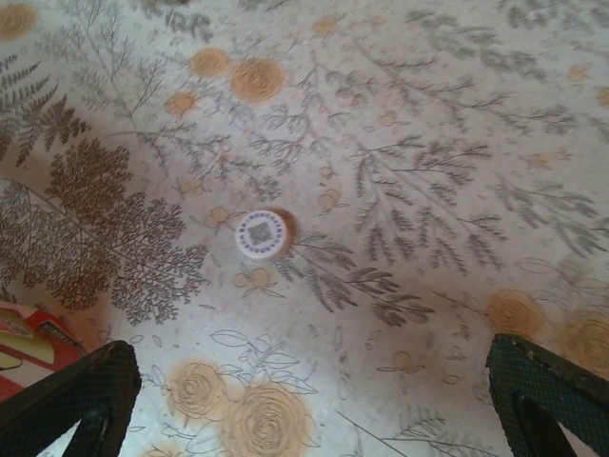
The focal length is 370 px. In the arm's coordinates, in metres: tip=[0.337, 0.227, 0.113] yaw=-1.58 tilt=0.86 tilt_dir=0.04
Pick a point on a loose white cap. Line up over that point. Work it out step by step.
Loose white cap: at (263, 234)
Where the gripper would land: (324, 370)
Offset right in the image ≈ -0.032 m
Offset up in the image ≈ 0.072 m
Image right, in the arm's axes = (cos(yaw), sin(yaw)) = (cos(-1.58), sin(-1.58)) = (-0.009, -1.000)
Image up, in the arm's axes = (-sin(yaw), cos(yaw)) = (1.000, -0.009)
Move = offset right × image right + offset up × image up = -0.032 × (-0.009, -1.000) + 0.072 × (1.000, -0.009) = (0.072, 0.031) m
Goal = tip + move = (0.337, 0.227) + (0.072, 0.031) = (0.409, 0.258) m
Length of the move = √(0.072² + 0.031²) = 0.078 m
Lined up before the move (within 0.02 m)? 0.078 ≥ 0.02, so no
